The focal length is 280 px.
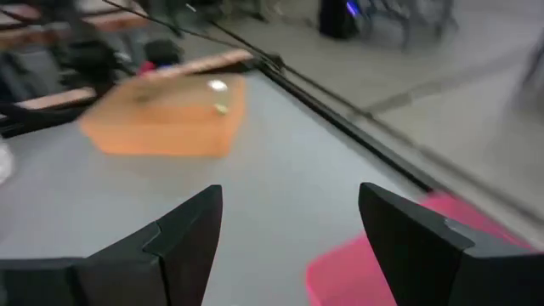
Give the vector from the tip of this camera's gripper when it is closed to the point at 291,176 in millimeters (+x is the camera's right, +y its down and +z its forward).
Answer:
(18, 16, 269)

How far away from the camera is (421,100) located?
1960 millimetres

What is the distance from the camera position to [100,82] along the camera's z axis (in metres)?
0.573

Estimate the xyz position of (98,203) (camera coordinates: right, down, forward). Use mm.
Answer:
(-250, 76, 396)

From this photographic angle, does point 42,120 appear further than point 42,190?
Yes

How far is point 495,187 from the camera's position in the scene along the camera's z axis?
52.95 inches

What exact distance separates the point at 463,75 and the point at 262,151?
7.929 feet

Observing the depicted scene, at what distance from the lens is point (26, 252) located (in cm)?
34.1

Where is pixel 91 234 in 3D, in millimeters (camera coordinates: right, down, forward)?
(-233, 108, 354)

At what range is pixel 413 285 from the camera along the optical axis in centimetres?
7.4

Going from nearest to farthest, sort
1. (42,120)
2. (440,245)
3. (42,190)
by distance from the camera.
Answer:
(440,245)
(42,190)
(42,120)

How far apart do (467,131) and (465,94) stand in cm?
46.0

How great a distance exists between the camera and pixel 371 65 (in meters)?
2.438

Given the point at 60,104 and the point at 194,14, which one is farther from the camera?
the point at 194,14

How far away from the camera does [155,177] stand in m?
0.430

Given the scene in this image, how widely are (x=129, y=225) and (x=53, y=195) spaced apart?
16.1 centimetres

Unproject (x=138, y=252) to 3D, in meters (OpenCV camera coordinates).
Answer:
(-0.028, 0.022, 0.059)

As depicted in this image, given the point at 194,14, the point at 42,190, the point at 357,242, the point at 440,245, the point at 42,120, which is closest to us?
the point at 440,245

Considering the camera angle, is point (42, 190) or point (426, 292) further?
point (42, 190)

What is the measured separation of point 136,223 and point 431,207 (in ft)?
1.160

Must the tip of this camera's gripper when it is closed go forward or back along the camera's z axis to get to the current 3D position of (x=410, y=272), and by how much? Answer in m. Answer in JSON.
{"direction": "back", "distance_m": 0.034}

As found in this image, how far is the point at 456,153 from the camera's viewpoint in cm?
153.4

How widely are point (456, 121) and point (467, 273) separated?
2049 mm

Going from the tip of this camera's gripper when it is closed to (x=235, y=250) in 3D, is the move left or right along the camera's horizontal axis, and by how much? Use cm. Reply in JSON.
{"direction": "left", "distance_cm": 5.0}

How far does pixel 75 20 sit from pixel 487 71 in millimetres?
2731

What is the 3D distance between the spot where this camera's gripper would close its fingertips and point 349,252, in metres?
0.205

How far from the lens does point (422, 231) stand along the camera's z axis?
69 millimetres
